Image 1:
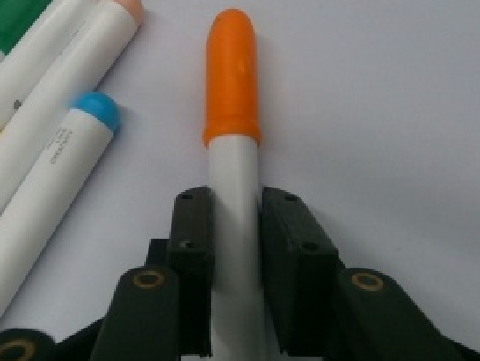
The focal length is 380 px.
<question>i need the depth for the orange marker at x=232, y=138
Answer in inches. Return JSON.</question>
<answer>{"estimate_in": 3.7}</answer>
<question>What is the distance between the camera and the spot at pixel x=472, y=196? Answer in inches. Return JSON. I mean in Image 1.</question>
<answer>{"estimate_in": 4.8}</answer>
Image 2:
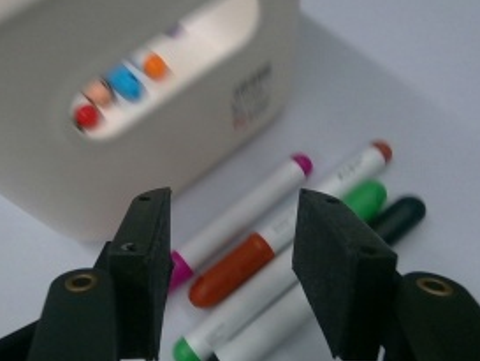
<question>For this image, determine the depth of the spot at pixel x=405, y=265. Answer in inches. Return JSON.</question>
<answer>{"estimate_in": 7.9}</answer>
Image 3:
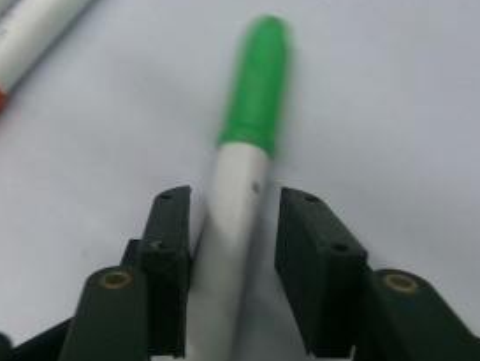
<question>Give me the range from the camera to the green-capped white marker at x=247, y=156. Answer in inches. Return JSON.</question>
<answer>{"estimate_in": 4.3}</answer>
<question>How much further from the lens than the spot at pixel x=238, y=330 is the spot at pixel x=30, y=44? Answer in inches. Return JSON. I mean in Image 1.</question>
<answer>{"estimate_in": 1.5}</answer>
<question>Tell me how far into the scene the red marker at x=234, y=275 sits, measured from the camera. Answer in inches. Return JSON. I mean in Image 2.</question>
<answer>{"estimate_in": 7.5}</answer>
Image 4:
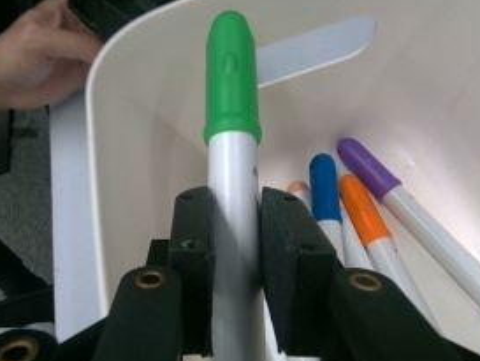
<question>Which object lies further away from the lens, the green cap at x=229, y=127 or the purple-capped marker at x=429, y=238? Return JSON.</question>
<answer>{"estimate": "purple-capped marker"}</answer>
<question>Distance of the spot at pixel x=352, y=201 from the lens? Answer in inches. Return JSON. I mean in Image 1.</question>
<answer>{"estimate_in": 4.7}</answer>
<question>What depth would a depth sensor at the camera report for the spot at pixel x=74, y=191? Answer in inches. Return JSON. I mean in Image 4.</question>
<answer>{"estimate_in": 11.6}</answer>
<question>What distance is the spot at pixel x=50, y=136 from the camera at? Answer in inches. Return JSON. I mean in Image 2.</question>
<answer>{"estimate_in": 4.9}</answer>
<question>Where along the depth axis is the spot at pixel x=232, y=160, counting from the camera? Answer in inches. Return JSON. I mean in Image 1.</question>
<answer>{"estimate_in": 3.7}</answer>
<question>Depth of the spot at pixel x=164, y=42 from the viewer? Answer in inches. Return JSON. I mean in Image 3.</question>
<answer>{"estimate_in": 5.2}</answer>
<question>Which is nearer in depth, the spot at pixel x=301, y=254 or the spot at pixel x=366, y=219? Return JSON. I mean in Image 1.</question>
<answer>{"estimate": "spot at pixel x=301, y=254"}</answer>
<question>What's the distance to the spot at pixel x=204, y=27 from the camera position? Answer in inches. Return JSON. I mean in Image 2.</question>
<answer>{"estimate_in": 11.0}</answer>
